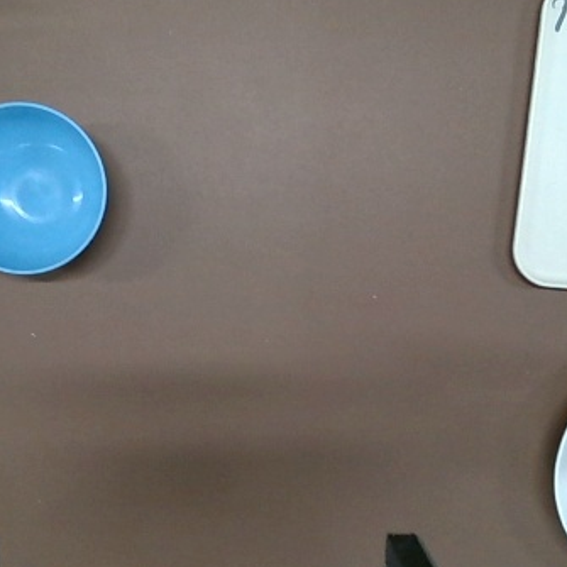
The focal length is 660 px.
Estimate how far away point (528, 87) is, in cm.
56.0
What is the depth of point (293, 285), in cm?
57.9
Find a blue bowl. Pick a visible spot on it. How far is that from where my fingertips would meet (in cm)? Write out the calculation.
Where the fingertips would meet: at (194, 548), depth ≈ 16.4 cm
Blue bowl: at (21, 175), depth ≈ 56.1 cm
Forward = object depth - fingertip depth = 56.1 - 16.4 = 39.7 cm
Right of the fingertips ≈ -17.3 cm
Down from the fingertips ≈ -17.0 cm
Straight-line distance = sqrt(forward^2 + right^2 + down^2) = sqrt(39.7^2 + (-17.3)^2 + (-17.0)^2) = 46.5 cm
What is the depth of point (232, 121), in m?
0.566
